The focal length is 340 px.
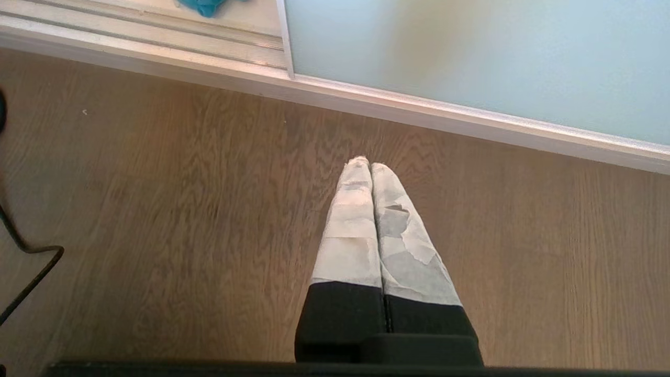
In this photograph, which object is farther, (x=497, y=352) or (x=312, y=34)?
(x=497, y=352)

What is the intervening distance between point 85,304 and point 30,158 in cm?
32.2

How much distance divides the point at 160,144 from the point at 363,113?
433 millimetres

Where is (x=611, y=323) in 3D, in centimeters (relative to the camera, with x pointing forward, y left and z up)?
(69.7, -57.6, -28.0)

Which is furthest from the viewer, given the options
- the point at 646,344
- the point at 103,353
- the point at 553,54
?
the point at 646,344

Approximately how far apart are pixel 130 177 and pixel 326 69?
451 mm

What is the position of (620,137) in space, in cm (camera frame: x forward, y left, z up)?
(68.0, -57.8, 10.7)

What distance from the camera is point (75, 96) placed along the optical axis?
714mm

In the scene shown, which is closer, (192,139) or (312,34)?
(312,34)

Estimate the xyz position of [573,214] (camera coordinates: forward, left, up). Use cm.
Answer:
(74.7, -53.0, -5.5)

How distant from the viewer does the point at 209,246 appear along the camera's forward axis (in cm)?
66.0

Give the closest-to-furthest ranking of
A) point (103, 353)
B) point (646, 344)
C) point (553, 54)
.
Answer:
point (553, 54), point (103, 353), point (646, 344)

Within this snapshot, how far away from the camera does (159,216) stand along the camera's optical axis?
667mm

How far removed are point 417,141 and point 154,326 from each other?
0.643 metres

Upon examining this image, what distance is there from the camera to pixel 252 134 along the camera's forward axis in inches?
28.39

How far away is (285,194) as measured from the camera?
0.697 metres

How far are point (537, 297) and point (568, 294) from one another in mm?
69

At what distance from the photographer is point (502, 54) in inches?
20.27

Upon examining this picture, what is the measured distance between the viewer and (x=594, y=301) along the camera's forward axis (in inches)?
27.74

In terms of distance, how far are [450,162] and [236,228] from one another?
18.80 inches

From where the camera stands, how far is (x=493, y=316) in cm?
67.8

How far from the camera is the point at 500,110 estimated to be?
65.7cm
